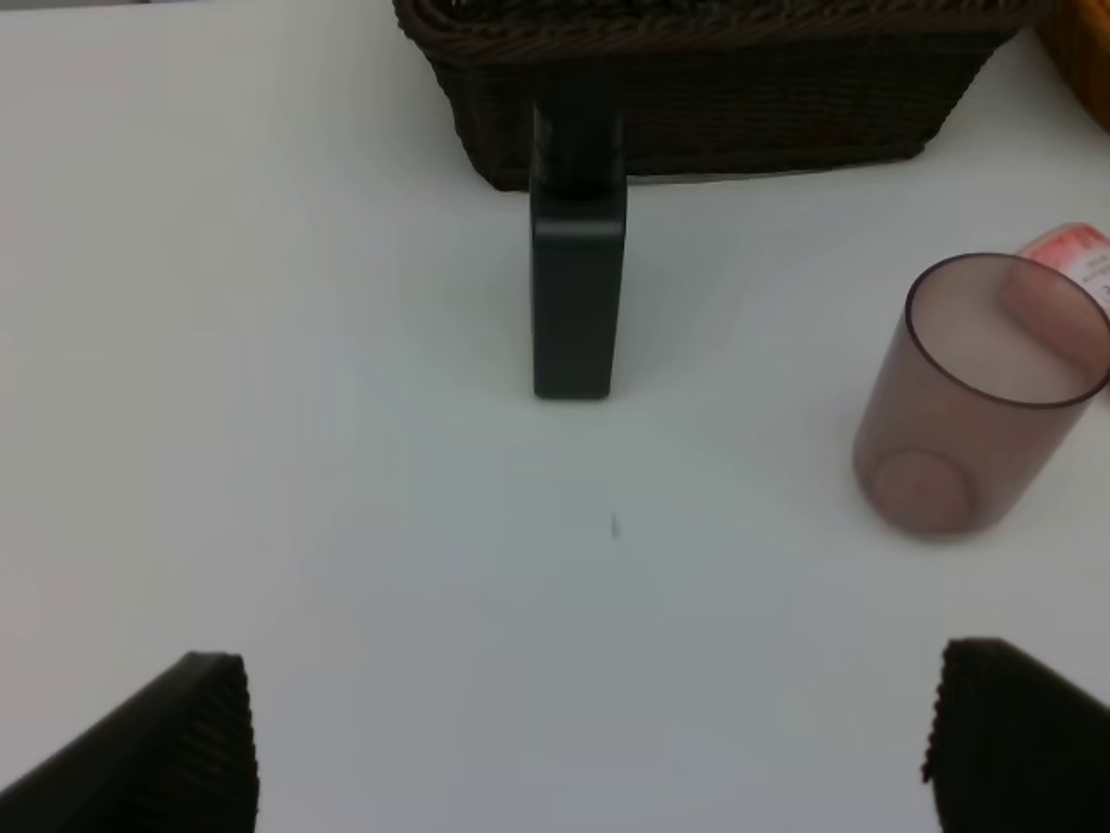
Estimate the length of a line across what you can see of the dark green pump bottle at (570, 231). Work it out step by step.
Actual size ≈ 3.2 cm
Opposite edges: (531, 231), (625, 231)
Apparent size = 625 - 531 = 94 px
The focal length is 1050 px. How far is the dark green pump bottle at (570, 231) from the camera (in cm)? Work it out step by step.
Distance from the camera = focal length · actual size / apparent size = 1050 · 3.2 / 94 = 35.7 cm
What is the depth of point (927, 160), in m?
0.546
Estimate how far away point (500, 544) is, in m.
0.406
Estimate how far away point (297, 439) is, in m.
0.433
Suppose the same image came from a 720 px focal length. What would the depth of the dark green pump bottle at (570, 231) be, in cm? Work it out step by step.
Distance from the camera = focal length · actual size / apparent size = 720 · 3.2 / 94 = 24.5 cm
